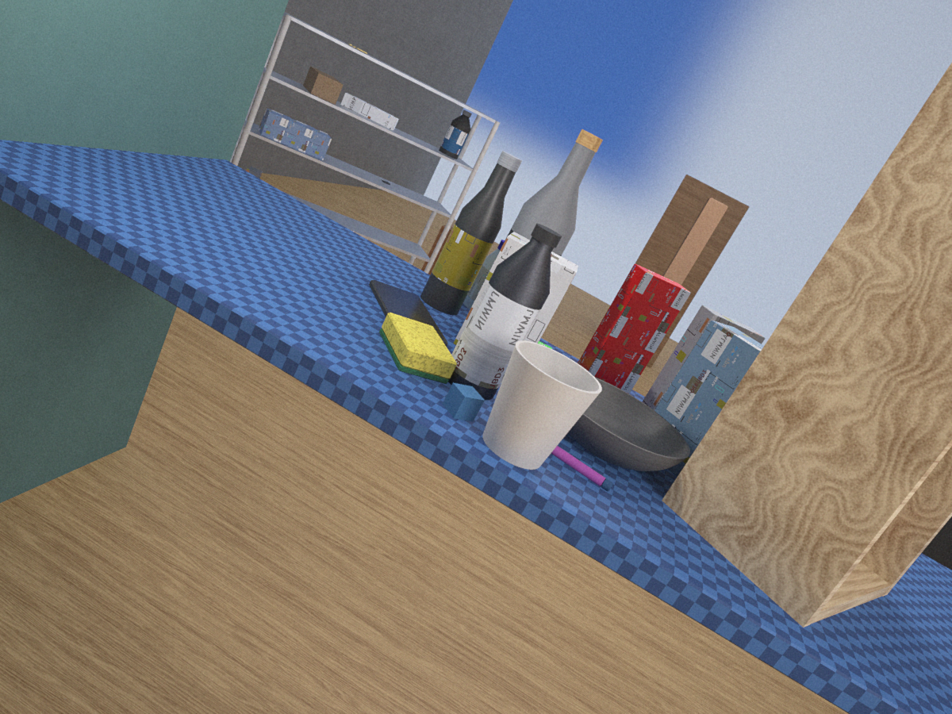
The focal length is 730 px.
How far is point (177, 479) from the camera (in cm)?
140.8
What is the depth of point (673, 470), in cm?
86.9
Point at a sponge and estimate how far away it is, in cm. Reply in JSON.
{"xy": [417, 348], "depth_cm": 76.1}
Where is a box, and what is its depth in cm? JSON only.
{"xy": [633, 328], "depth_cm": 104.0}
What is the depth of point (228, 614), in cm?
117.3
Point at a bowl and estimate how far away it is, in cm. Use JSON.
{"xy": [631, 428], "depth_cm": 88.8}
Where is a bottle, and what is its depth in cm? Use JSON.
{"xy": [504, 314], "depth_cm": 75.7}
